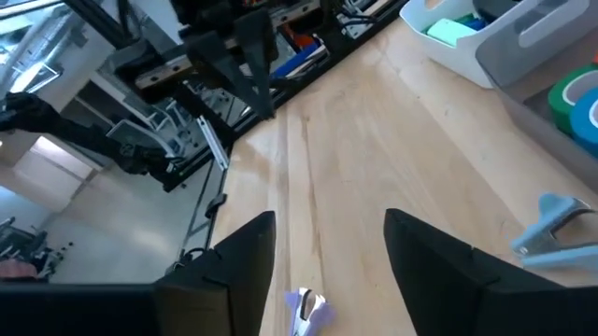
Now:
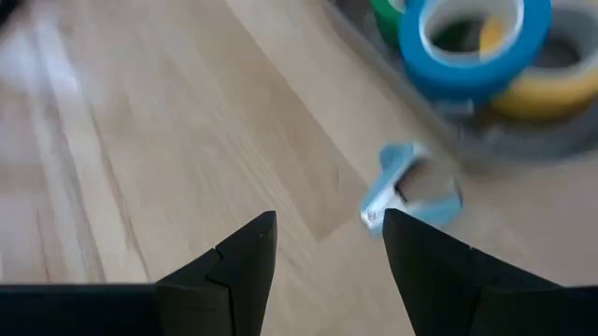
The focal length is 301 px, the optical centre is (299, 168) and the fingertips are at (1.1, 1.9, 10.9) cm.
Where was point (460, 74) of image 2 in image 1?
out of view
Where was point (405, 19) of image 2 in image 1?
[576, 108]
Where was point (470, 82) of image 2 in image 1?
out of view
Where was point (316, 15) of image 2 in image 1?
[499, 116]
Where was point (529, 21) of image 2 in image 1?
out of view
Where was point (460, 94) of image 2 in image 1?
out of view
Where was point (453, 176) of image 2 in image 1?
out of view
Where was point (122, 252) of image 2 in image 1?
[307, 255]
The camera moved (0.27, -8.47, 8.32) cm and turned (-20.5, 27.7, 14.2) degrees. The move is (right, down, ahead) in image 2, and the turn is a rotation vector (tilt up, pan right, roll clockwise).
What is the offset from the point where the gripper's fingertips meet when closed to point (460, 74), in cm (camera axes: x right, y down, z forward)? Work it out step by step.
In image 1: out of view, so can't triangulate
Depth ~ 14.1 cm
Right of the camera = (x - centre x) * depth / focal length = (460 - 299) * 14.1 / 301 = 7.5 cm
Down from the camera = (y - centre y) * depth / focal length = (74 - 168) * 14.1 / 301 = -4.4 cm
From the fingertips = (right, down, depth) - fingertips = (7.5, -4.4, 14.1) - (1.1, 1.9, 10.9) = (6.4, -6.3, 3.2) cm
Between the fingers? no
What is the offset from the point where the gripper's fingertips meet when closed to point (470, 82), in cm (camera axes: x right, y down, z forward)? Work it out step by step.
In image 1: out of view, so can't triangulate
Depth ~ 13.8 cm
Right of the camera = (x - centre x) * depth / focal length = (470 - 299) * 13.8 / 301 = 7.8 cm
Down from the camera = (y - centre y) * depth / focal length = (82 - 168) * 13.8 / 301 = -3.9 cm
From the fingertips = (right, down, depth) - fingertips = (7.8, -3.9, 13.8) - (1.1, 1.9, 10.9) = (6.7, -5.8, 2.9) cm
Between the fingers? no
